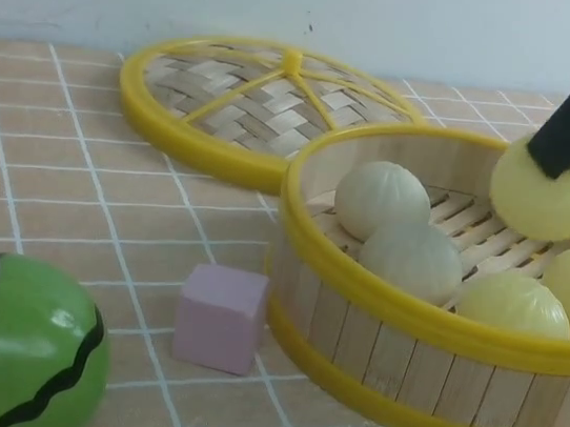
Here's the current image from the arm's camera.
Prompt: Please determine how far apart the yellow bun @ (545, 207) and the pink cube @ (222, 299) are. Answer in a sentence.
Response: The segment joining the yellow bun @ (545, 207) and the pink cube @ (222, 299) has a length of 19.4 cm.

